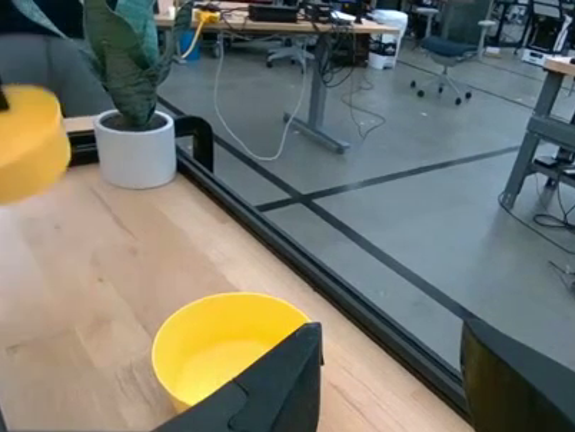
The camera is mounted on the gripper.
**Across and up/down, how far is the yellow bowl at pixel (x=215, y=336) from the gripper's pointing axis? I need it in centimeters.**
11.7 cm to the left and 13.6 cm down

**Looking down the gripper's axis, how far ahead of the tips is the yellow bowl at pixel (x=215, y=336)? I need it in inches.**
Around 9.4 in

